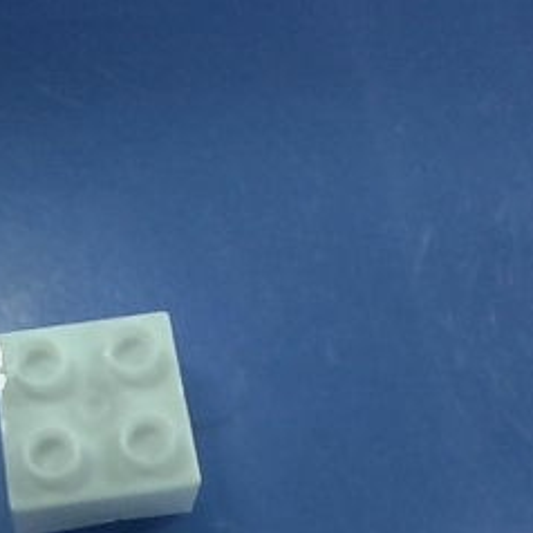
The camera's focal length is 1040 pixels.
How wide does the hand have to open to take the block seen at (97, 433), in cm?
3.1 centimetres
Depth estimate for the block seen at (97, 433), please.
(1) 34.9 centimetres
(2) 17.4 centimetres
(2)
